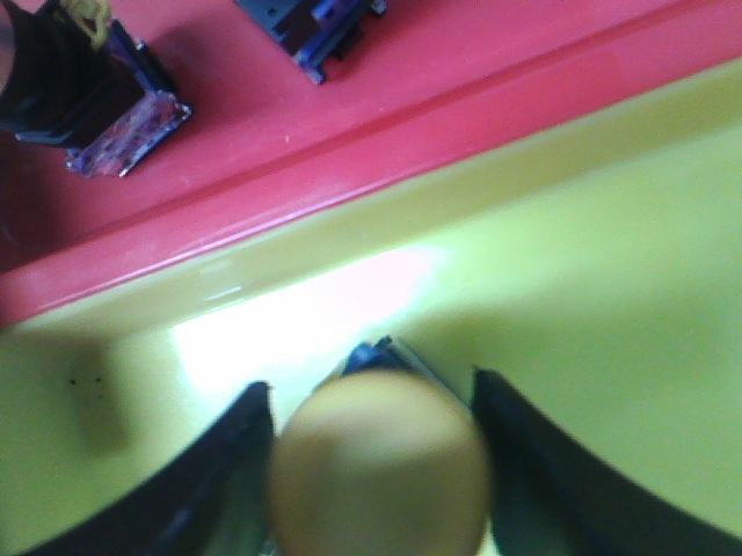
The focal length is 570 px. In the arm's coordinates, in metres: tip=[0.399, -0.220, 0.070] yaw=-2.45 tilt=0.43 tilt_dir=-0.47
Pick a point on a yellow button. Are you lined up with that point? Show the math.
Yellow button: pixel (379, 469)
Spot straight below the gripper: (381, 421)
Offset right in the image ~ 0.004 m
Offset up in the image ~ -0.002 m
Image right, in the arm's axes = (cos(yaw), sin(yaw)) = (cos(-2.45), sin(-2.45)) = (-0.770, -0.638)
Image up, in the arm's axes = (-sin(yaw), cos(yaw)) = (0.638, -0.770)
Move = offset right * image right + offset up * image up = 0.004 * (-0.770, -0.638) + (-0.002) * (0.638, -0.770) = (-0.004, -0.001) m
New position = tip + move = (0.399, -0.220) + (-0.004, -0.001) = (0.395, -0.221) m
Distance to move = sqrt((-0.004)**2 + (-0.001)**2) = 0.004 m
Lined up (within 0.02 m)? 0.004 < 0.02, so yes
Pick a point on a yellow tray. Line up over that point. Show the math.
Yellow tray: pixel (603, 301)
Spot straight below the gripper: (381, 421)
Offset right in the image ~ 0.053 m
Offset up in the image ~ 0.022 m
Image right, in the arm's axes = (cos(yaw), sin(yaw)) = (cos(-2.45), sin(-2.45)) = (-0.770, -0.638)
Image up, in the arm's axes = (-sin(yaw), cos(yaw)) = (0.638, -0.770)
Move = offset right * image right + offset up * image up = 0.053 * (-0.770, -0.638) + 0.022 * (0.638, -0.770) = (-0.027, -0.051) m
New position = tip + move = (0.399, -0.220) + (-0.027, -0.051) = (0.372, -0.271) m
Distance to move = sqrt((-0.027)**2 + (-0.051)**2) = 0.058 m
Lined up before the move (within 0.02 m)? 0.058 >= 0.02, so no
